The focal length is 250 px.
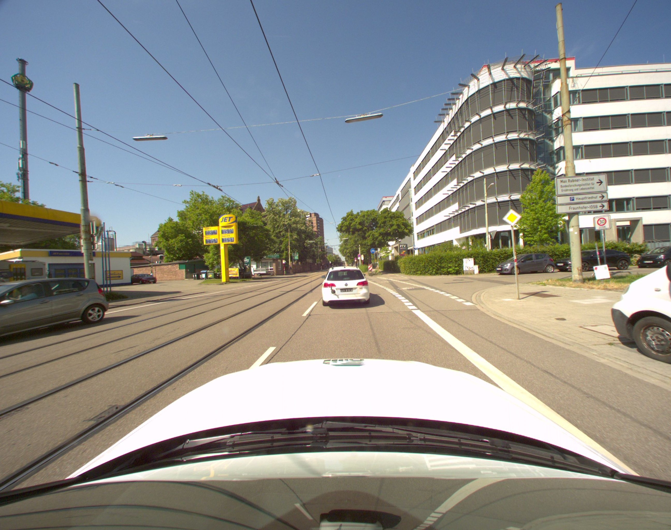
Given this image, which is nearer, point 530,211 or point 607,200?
point 530,211

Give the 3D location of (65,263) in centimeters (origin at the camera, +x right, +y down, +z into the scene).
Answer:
(-3132, 0, 2862)

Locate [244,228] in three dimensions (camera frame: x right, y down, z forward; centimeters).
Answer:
(-1487, -530, 3898)

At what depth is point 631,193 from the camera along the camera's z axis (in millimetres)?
28444

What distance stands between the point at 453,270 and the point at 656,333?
19.2 metres

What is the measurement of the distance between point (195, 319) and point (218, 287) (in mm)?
18586

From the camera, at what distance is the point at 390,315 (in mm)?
7358

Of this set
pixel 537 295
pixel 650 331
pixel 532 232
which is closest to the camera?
pixel 650 331

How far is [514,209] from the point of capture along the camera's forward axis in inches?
1029

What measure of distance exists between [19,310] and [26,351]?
6.82 feet

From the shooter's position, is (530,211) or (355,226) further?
(355,226)

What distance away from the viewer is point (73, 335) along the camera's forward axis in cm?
684

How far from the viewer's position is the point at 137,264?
56.6 metres

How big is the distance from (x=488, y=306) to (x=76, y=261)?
41.7m

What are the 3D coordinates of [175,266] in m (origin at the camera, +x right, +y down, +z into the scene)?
(-29.20, 0.46, 44.64)

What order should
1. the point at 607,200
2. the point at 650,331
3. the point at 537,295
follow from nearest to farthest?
1. the point at 650,331
2. the point at 537,295
3. the point at 607,200

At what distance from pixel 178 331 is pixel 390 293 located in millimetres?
8632

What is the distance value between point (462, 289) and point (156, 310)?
13816mm

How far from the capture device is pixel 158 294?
63.2 ft

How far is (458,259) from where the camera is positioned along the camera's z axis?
2208 cm

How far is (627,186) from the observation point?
2848 centimetres

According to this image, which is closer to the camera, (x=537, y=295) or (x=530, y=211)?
(x=537, y=295)

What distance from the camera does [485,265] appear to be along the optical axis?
2163 cm
